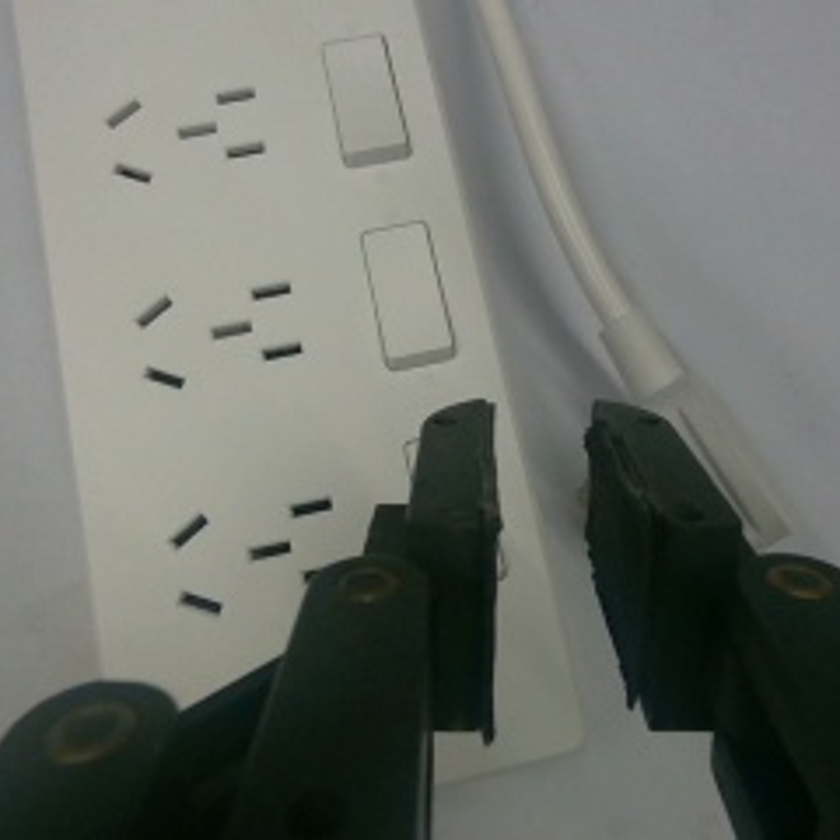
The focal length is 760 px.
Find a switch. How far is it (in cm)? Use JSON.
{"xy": [358, 71], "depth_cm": 15.9}
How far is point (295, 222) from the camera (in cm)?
15.4
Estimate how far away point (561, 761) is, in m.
0.16
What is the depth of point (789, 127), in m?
0.19
